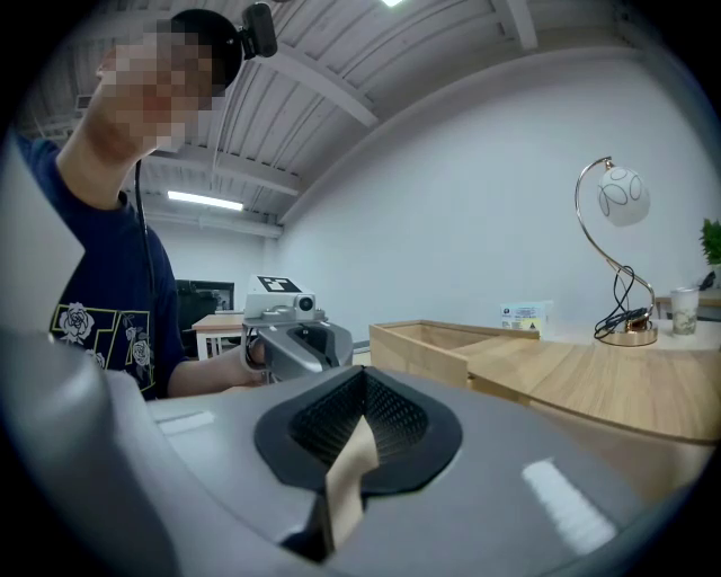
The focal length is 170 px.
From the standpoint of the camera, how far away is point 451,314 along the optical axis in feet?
3.458

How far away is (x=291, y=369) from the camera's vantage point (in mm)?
114

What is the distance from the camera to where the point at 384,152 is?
1.481 meters

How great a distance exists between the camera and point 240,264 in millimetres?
3319

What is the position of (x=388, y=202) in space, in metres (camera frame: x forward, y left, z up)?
(1.450, -0.228, 0.750)

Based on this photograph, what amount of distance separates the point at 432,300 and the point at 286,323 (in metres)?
1.134

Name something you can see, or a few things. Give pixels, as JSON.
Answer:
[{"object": "lid", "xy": [586, 384]}]

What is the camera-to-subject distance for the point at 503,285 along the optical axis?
835 mm

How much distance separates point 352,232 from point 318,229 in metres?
0.741

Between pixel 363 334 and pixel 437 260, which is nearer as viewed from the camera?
pixel 437 260

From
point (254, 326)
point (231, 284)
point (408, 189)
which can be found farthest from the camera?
point (231, 284)

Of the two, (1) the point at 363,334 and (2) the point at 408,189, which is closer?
(2) the point at 408,189

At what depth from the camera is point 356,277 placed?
1.696 meters

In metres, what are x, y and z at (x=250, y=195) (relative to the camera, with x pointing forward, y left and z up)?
(2.797, 2.234, 1.776)

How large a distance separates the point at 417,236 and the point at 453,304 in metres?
0.575

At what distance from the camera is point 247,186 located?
2551 millimetres

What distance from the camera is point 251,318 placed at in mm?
175

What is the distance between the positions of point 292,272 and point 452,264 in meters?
2.536
